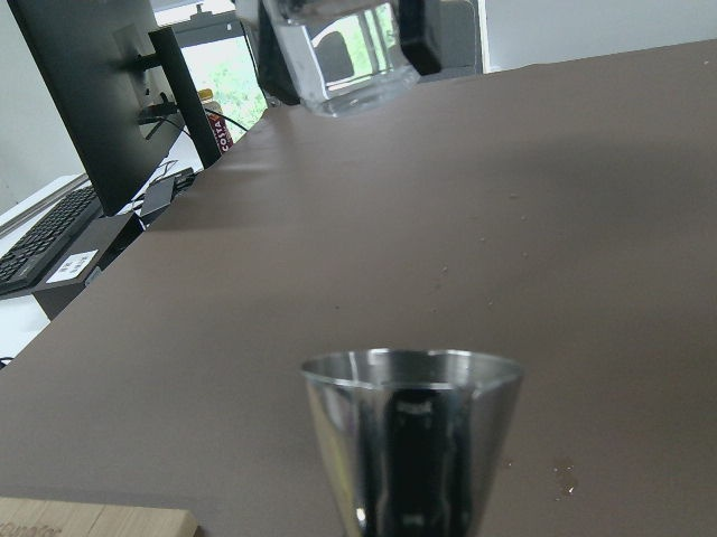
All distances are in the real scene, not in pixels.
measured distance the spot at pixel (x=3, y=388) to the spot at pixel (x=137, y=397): 0.162 metres.
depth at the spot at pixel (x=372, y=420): 0.094 metres.
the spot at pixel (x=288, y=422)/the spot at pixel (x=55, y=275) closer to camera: The spot at pixel (x=288, y=422).
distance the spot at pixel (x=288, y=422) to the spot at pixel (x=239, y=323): 0.152 metres.
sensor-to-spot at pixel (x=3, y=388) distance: 0.506 metres.
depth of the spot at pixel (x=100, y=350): 0.528 metres.
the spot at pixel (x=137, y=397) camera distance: 0.455 metres.
